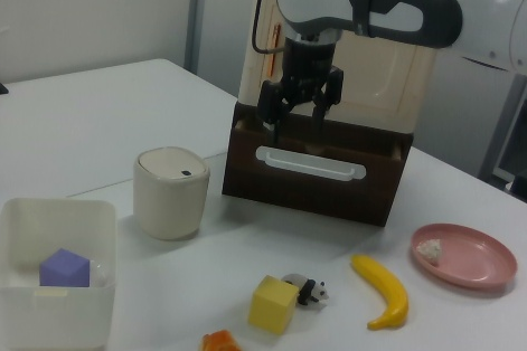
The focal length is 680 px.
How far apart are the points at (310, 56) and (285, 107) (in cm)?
8.9
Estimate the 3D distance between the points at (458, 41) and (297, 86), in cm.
34.7
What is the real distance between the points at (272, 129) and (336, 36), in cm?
17.1
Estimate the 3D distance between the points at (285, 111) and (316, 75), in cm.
7.3
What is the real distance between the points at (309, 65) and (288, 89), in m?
0.052
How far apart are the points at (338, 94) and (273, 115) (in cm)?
12.4
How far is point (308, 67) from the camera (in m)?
1.004
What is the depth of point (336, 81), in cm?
107.7
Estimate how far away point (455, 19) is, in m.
0.698
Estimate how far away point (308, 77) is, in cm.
101.3
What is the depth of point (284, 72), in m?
1.032
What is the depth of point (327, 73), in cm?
102.2
